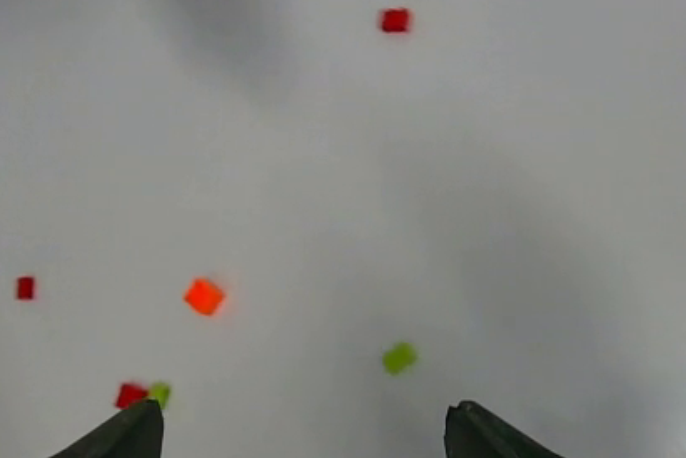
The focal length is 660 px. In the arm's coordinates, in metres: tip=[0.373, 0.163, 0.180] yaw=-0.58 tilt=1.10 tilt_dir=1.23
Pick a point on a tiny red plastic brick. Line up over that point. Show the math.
Tiny red plastic brick: at (393, 19)
Spot straight below the gripper: (471, 434)
Error right in the image ≈ -0.030 m
Error up in the image ≈ 0.230 m
Image right, in the arm's axes = (cos(yaw), sin(yaw)) = (cos(-0.58), sin(-0.58)) = (0.836, -0.548)
Image up, in the arm's axes = (-sin(yaw), cos(yaw)) = (0.548, 0.836)
Move = error right × image right + error up × image up = -0.030 × (0.836, -0.548) + 0.230 × (0.548, 0.836) = (0.101, 0.209) m
Target = tip + move = (0.373, 0.163) + (0.101, 0.209) = (0.474, 0.372) m
Distance to move = √(0.101² + 0.209²) = 0.232 m
Lined up before moving (within 0.02 m)? 0.232 ≥ 0.02, so no
